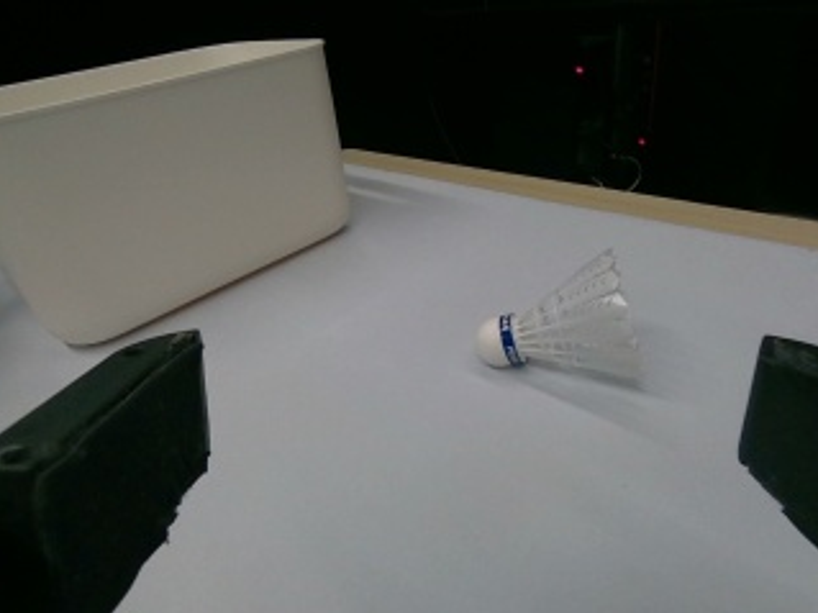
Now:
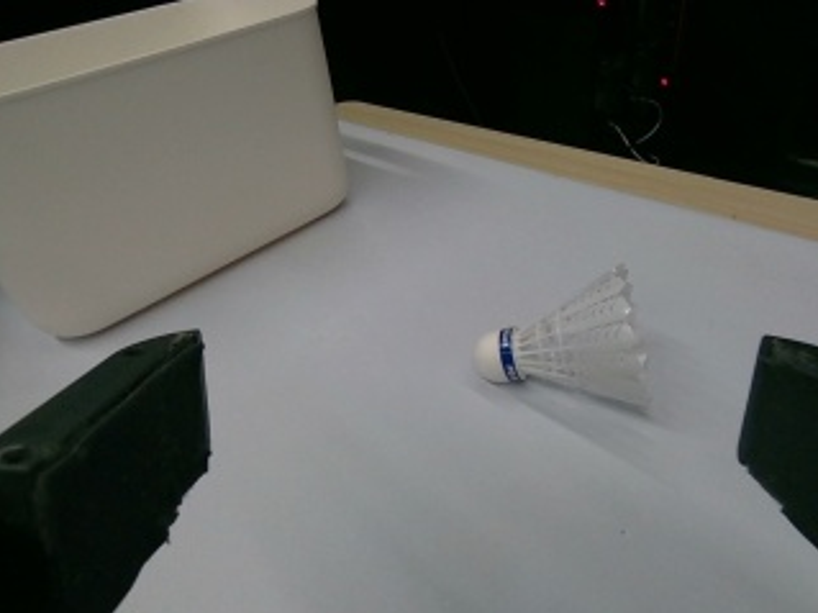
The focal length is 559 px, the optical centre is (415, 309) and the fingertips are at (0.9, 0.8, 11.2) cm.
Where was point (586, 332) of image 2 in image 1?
[580, 306]
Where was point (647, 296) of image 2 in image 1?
[637, 292]
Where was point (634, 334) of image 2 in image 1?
[626, 308]
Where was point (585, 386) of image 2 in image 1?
[582, 362]
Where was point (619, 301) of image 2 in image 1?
[609, 275]
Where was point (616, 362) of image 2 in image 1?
[609, 331]
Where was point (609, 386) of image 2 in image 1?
[603, 360]
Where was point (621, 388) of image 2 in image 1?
[615, 360]
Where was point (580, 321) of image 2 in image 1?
[574, 297]
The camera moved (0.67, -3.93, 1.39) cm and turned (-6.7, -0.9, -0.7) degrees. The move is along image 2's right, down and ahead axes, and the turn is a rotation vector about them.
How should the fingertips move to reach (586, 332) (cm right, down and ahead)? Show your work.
Match in image 1: (580, 306)
Lens distortion: small
With the camera's turn undone = (580, 306) rotated by (6.7, 0.9, 0.7) degrees = (591, 242)
Parallax in y = 242 - 332 = -90 px
Pixels from centre = 242 - 309 = -67 px
Depth = (focal length * move down - pixels from centre * move ahead) / parallax = (559 * (-3.93) - (-67) * 1.39) / (-90) = (-2196.87 - (-93.13)) / (-90) = -2103.74 / (-90) = 23.4 cm
Right of the camera = (x - centre x) * depth / focal length = (586 - 415) * 23.4 / 559 = 7.2 cm
Down from the camera = (y - centre y) * depth / focal length = (332 - 309) * 23.4 / 559 = 1.0 cm
From the fingertips = (right, down, depth) - fingertips = (7.2, 1.0, 23.4) - (0.9, 0.8, 11.2) = (6.3, 0.2, 12.2) cm
Between the fingers? no
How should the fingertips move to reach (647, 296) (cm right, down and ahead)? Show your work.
Match in image 1: (637, 292)
Lens distortion: small
With the camera's turn undone = (637, 292) rotated by (6.7, 0.9, 0.7) degrees = (650, 229)
Parallax in y = 229 - 296 = -67 px
Pixels from centre = 229 - 309 = -80 px
Depth = (focal length * move down - pixels from centre * move ahead) / parallax = (559 * (-3.93) - (-80) * 1.39) / (-67) = (-2196.87 - (-111.2)) / (-67) = -2085.67 / (-67) = 31.1 cm
Right of the camera = (x - centre x) * depth / focal length = (647 - 415) * 31.1 / 559 = 12.9 cm
Down from the camera = (y - centre y) * depth / focal length = (296 - 309) * 31.1 / 559 = -0.7 cm
From the fingertips = (right, down, depth) - fingertips = (12.9, -0.7, 31.1) - (0.9, 0.8, 11.2) = (12.0, -1.5, 19.9) cm
Between the fingers? no
